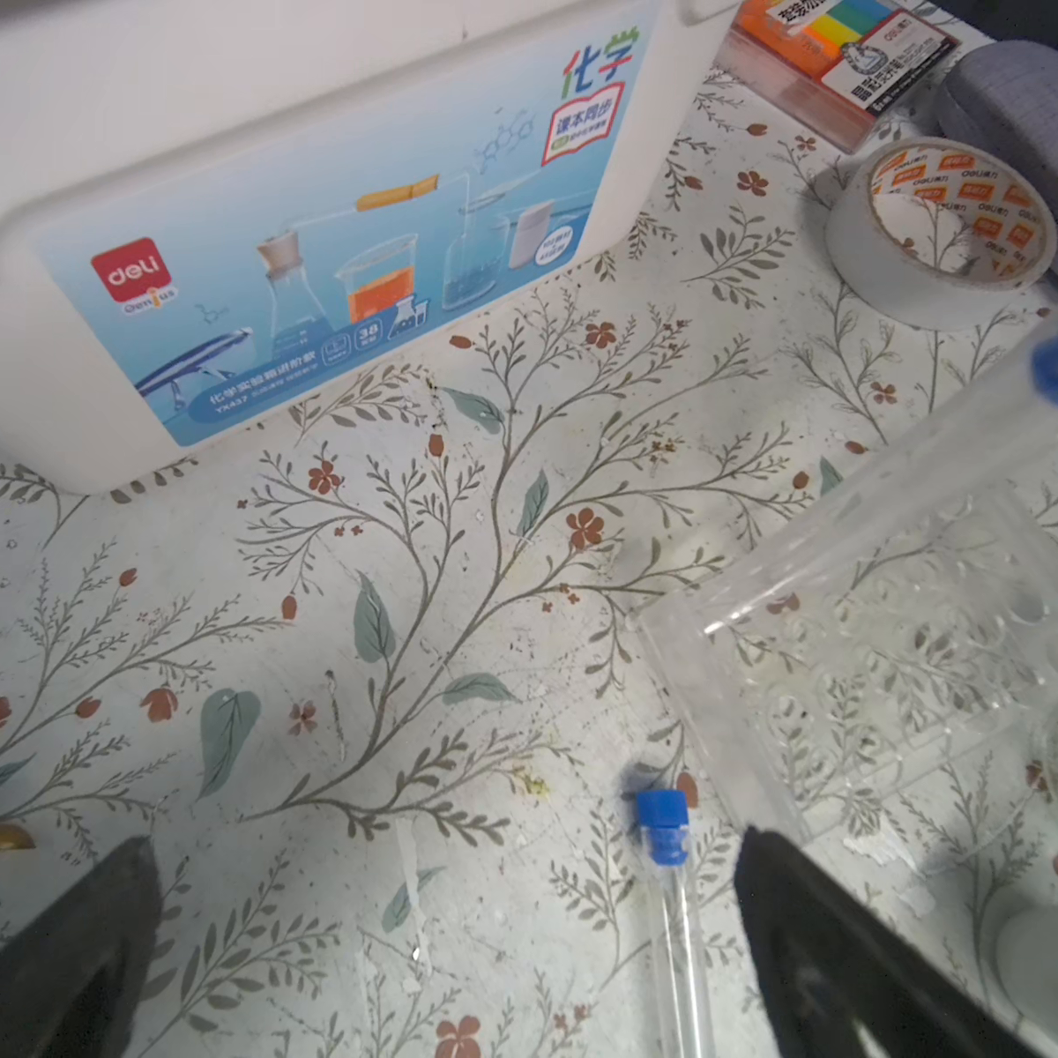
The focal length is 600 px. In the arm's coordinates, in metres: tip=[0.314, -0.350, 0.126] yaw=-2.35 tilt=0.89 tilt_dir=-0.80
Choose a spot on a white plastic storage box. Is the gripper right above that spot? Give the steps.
White plastic storage box: pixel (122, 214)
Going straight down, the gripper lands at: (434, 845)
Offset right in the image ~ -0.075 m
Offset up in the image ~ 0.126 m
Image right, in the arm's axes = (cos(yaw), sin(yaw)) = (cos(-2.35), sin(-2.35)) = (-0.703, -0.711)
Image up, in the arm's axes = (-sin(yaw), cos(yaw)) = (0.711, -0.703)
Move = offset right * image right + offset up * image up = -0.075 * (-0.703, -0.711) + 0.126 * (0.711, -0.703) = (0.142, -0.035) m
Goal = tip + move = (0.314, -0.350) + (0.142, -0.035) = (0.456, -0.385) m
Distance to move = sqrt(0.142**2 + (-0.035)**2) = 0.146 m
Lined up (within 0.02 m)? 0.146 >= 0.02, so no
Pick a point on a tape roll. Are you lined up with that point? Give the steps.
Tape roll: pixel (939, 229)
Going straight down, the gripper lands at: (434, 845)
Offset right in the image ~ 0.254 m
Offset up in the image ~ 0.259 m
Image right, in the arm's axes = (cos(yaw), sin(yaw)) = (cos(-2.35), sin(-2.35)) = (-0.703, -0.711)
Image up, in the arm's axes = (-sin(yaw), cos(yaw)) = (0.711, -0.703)
Move = offset right * image right + offset up * image up = 0.254 * (-0.703, -0.711) + 0.259 * (0.711, -0.703) = (0.006, -0.363) m
Goal = tip + move = (0.314, -0.350) + (0.006, -0.363) = (0.320, -0.713) m
Distance to move = sqrt(0.006**2 + (-0.363)**2) = 0.363 m
Lined up (within 0.02 m)? 0.363 >= 0.02, so no
